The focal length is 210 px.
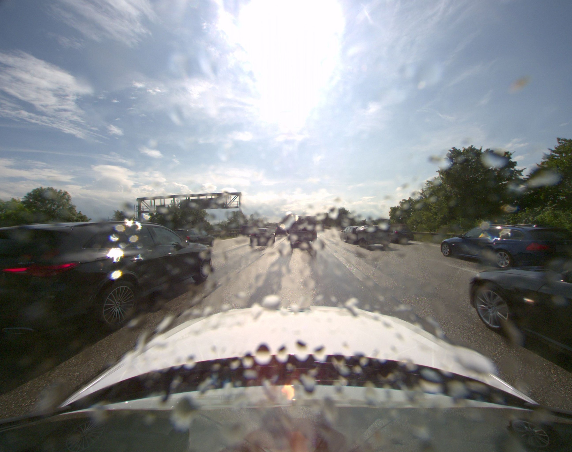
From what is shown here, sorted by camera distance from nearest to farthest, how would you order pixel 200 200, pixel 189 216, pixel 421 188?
pixel 421 188, pixel 200 200, pixel 189 216

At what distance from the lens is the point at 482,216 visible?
1993cm

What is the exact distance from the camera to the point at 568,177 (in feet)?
48.5

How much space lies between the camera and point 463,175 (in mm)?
20320

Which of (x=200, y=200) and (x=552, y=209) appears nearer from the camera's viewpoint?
(x=552, y=209)

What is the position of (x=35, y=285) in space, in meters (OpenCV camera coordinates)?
(-2.80, 0.66, 2.35)

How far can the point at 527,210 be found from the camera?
13.5 meters

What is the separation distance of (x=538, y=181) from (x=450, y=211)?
620 cm

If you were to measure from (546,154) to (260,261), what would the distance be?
22327mm

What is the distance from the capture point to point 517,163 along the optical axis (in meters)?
18.2

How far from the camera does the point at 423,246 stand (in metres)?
14.3

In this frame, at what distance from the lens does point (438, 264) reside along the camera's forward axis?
7.86 meters

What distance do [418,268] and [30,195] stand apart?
47.5 m

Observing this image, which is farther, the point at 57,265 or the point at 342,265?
the point at 342,265

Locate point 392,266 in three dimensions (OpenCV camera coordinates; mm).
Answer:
(3647, 1473, 7649)

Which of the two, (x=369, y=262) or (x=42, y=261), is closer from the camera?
(x=42, y=261)

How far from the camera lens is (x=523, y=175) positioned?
18.4 meters

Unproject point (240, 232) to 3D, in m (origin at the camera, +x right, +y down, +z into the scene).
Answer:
(-8.08, 1.30, 34.74)

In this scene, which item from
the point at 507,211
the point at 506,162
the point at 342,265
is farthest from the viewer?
the point at 506,162

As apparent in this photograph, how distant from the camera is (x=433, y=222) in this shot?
908 inches

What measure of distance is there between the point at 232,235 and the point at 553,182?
109 feet

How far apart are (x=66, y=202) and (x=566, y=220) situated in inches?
2196

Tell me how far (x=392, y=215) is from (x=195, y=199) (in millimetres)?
39203
